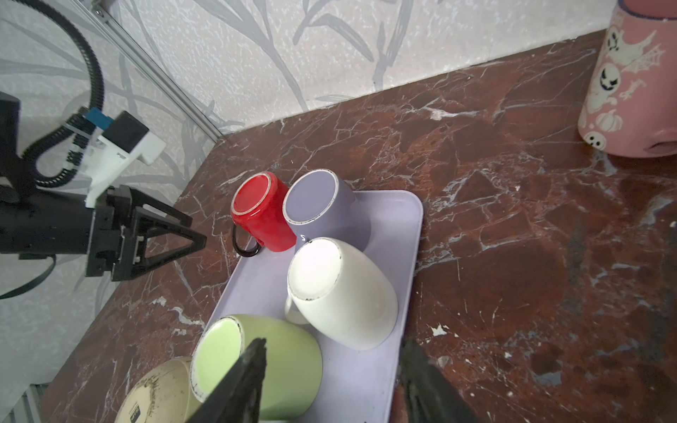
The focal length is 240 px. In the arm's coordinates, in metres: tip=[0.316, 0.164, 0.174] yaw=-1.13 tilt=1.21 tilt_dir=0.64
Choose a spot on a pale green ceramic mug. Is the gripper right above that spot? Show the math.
Pale green ceramic mug: at (292, 379)
Where the gripper would land: (415, 390)
Gap right in the image ≈ -0.096 m
Gap up in the image ≈ 0.008 m
Image right, in the arm's axes = (cos(yaw), sin(yaw)) = (cos(-1.13), sin(-1.13)) = (0.427, -0.904)
Image up, in the arm's axes = (-sin(yaw), cos(yaw)) = (0.904, 0.427)
Move = gap right × image right + gap up × image up = -0.096 × (0.427, -0.904) + 0.008 × (0.904, 0.427) = (-0.034, 0.090) m
Goal = tip + move = (0.316, 0.164) + (-0.034, 0.090) = (0.282, 0.254) m
Length of the move = √((-0.034)² + 0.090²) = 0.096 m
Lined up (within 0.02 m)? 0.096 ≥ 0.02, so no
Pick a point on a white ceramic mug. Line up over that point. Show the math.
White ceramic mug: at (342, 293)
Where the gripper would land: (415, 390)
Gap right in the image ≈ -0.021 m
Gap up in the image ≈ 0.049 m
Image right, in the arm's axes = (cos(yaw), sin(yaw)) = (cos(-1.13), sin(-1.13)) = (0.427, -0.904)
Image up, in the arm's axes = (-sin(yaw), cos(yaw)) = (0.904, 0.427)
Move = gap right × image right + gap up × image up = -0.021 × (0.427, -0.904) + 0.049 × (0.904, 0.427) = (0.035, 0.040) m
Goal = tip + move = (0.316, 0.164) + (0.035, 0.040) = (0.351, 0.204) m
Length of the move = √(0.035² + 0.040²) = 0.053 m
Lined up before moving (within 0.02 m)? 0.053 ≥ 0.02, so no
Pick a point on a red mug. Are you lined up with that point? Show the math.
Red mug: at (257, 215)
Where the gripper would land: (415, 390)
Gap right in the image ≈ -0.143 m
Gap up in the image ≈ 0.177 m
Image right, in the arm's axes = (cos(yaw), sin(yaw)) = (cos(-1.13), sin(-1.13)) = (0.427, -0.904)
Image up, in the arm's axes = (-sin(yaw), cos(yaw)) = (0.904, 0.427)
Move = gap right × image right + gap up × image up = -0.143 × (0.427, -0.904) + 0.177 × (0.904, 0.427) = (0.099, 0.205) m
Goal = tip + move = (0.316, 0.164) + (0.099, 0.205) = (0.415, 0.369) m
Length of the move = √(0.099² + 0.205²) = 0.228 m
Lined up (within 0.02 m)? 0.228 ≥ 0.02, so no
